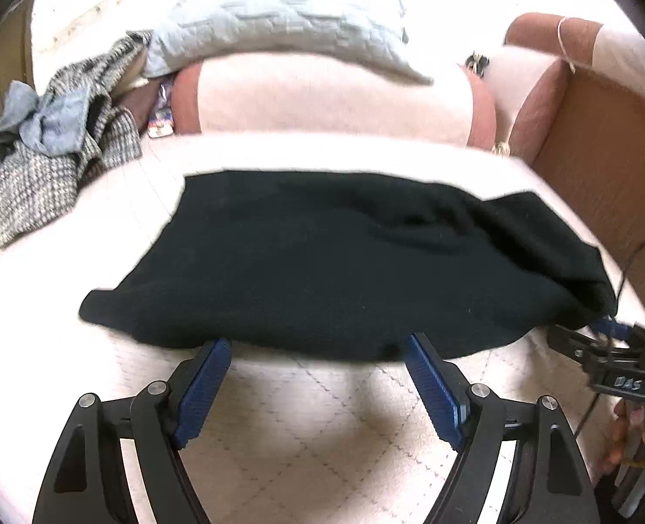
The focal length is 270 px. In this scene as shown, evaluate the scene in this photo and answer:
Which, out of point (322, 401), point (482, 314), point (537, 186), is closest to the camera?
point (322, 401)

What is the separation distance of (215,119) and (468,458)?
660mm

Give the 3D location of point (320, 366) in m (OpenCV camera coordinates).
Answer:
(-0.001, 0.060, 0.146)

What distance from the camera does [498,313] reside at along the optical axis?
15.1 centimetres

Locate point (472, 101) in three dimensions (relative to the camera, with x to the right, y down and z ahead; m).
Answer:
(0.360, -0.387, 0.480)

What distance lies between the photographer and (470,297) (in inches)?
6.27

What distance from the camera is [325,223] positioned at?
197 mm

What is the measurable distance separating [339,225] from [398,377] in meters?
0.116

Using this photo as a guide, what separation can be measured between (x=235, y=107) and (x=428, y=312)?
574 mm

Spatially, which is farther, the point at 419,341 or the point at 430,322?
the point at 430,322

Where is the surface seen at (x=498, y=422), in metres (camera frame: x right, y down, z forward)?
(0.052, 0.046, 0.055)

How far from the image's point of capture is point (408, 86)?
47.2 centimetres

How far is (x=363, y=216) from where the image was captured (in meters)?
0.209

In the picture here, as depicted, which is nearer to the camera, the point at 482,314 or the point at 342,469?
the point at 342,469

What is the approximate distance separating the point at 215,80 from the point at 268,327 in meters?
0.590

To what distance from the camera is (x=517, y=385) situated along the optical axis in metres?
0.122

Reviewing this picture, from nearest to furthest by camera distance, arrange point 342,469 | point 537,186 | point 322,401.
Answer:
point 342,469 < point 322,401 < point 537,186

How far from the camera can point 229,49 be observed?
0.406 m

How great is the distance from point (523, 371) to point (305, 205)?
0.676ft

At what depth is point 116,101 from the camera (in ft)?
1.261

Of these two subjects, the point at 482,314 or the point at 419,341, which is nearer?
the point at 419,341

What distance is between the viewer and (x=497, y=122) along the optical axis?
0.526m

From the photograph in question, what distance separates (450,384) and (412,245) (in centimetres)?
13.0
